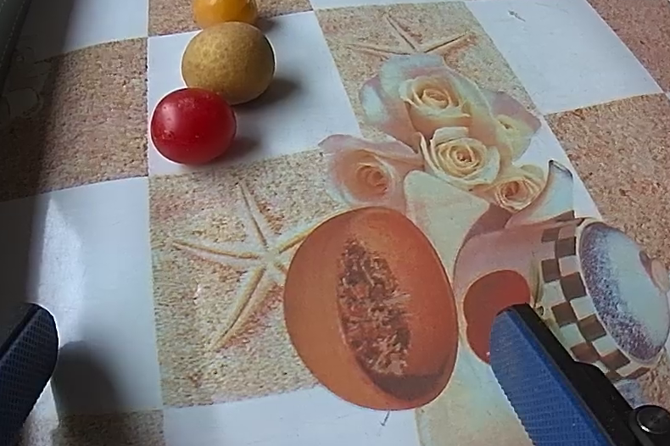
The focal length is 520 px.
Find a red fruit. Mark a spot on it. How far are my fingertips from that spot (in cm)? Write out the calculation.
Where the fingertips would meet: at (272, 294), depth ≈ 13.1 cm
Red fruit: at (193, 124), depth ≈ 13.5 cm
Ahead = object depth - fingertip depth = 13.5 - 13.1 = 0.4 cm
Right of the fingertips ≈ -2.0 cm
Down from the fingertips ≈ -4.4 cm
Straight-line distance = √(ahead² + right² + down²) = √(0.4² + (-2.0)² + (-4.4)²) = 4.8 cm
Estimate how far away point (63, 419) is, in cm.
10.1
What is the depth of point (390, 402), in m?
0.103
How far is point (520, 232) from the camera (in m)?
0.128
